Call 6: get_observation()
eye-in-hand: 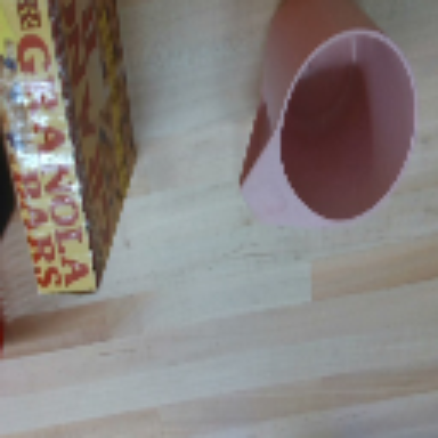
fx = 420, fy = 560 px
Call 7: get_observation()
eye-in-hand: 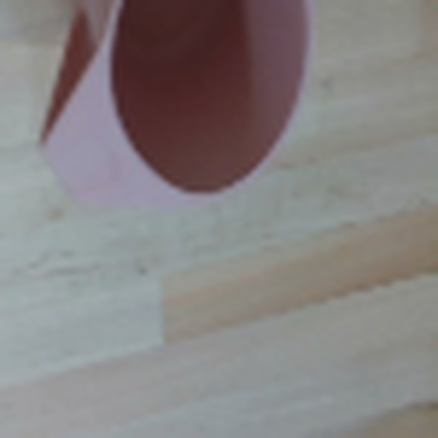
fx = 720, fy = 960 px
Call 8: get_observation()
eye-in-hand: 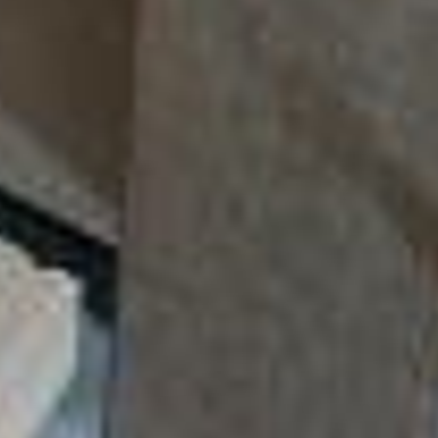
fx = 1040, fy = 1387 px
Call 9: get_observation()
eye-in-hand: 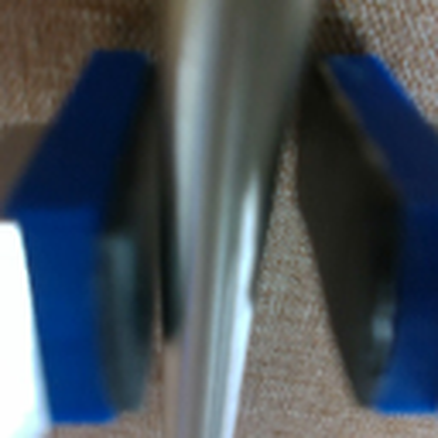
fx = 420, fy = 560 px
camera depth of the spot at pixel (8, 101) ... 0.09 metres
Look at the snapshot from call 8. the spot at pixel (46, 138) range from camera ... 0.45 metres
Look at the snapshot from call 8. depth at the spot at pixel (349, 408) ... 0.27 metres
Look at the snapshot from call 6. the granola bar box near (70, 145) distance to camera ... 0.19 metres
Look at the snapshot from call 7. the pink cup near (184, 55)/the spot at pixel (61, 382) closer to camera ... the pink cup near (184, 55)
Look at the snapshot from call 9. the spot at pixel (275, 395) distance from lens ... 0.12 metres
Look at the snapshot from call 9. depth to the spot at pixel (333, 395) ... 0.12 metres
